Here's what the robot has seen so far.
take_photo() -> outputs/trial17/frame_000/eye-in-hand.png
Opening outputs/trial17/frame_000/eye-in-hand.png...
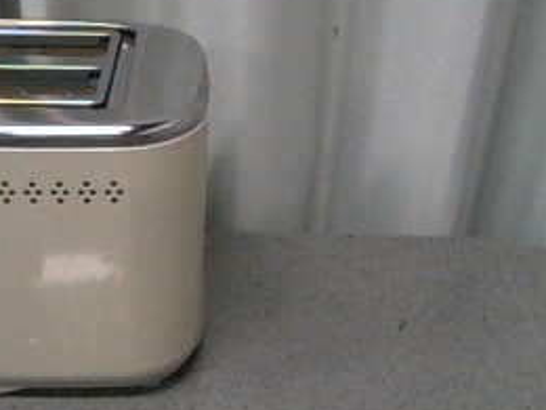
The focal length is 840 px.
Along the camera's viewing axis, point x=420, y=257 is 66 centimeters out.
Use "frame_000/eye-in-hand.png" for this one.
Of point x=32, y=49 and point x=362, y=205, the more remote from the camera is point x=362, y=205.
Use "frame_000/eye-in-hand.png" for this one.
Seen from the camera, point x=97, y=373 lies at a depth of 47 centimeters.
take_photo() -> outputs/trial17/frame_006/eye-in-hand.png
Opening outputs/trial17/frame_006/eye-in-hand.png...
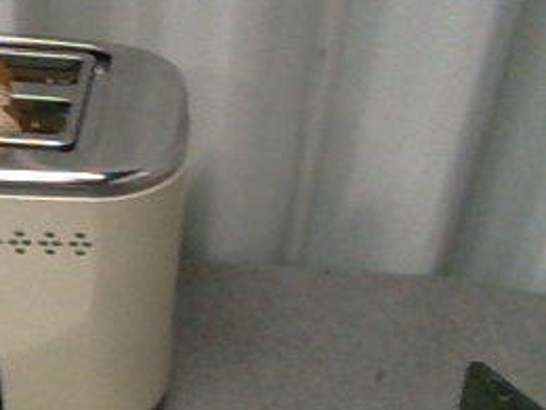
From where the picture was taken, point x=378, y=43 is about 58 centimeters away.
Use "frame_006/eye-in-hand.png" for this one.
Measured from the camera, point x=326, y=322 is 58 centimeters away.
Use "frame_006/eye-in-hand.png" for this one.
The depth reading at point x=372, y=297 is 62 centimeters.
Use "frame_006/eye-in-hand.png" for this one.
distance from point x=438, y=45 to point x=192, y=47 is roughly 16 centimeters
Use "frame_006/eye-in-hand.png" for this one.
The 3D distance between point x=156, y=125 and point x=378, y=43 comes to 23 centimeters.
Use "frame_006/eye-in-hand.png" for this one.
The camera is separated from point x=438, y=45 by 56 centimeters.
